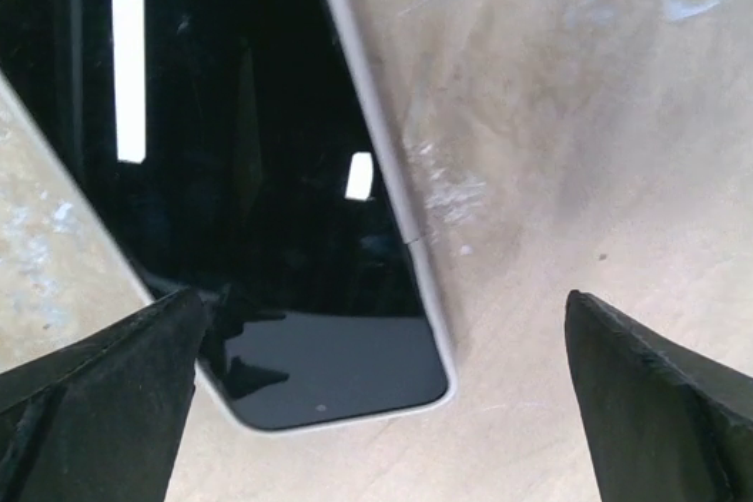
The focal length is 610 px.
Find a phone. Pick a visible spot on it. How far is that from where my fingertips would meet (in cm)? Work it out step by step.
Where the fingertips would meet: at (382, 304), depth ≈ 14.8 cm
Phone: at (168, 40), depth ≈ 12.9 cm
Forward = object depth − fingertip depth = 12.9 − 14.8 = -1.9 cm
Right of the fingertips ≈ -4.4 cm
Down from the fingertips ≈ -5.9 cm
Distance = √(forward² + right² + down²) = √((-1.9)² + (-4.4)² + (-5.9)²) = 7.6 cm
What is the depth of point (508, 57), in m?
0.138
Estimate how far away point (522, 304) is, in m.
0.183
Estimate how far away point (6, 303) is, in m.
0.179
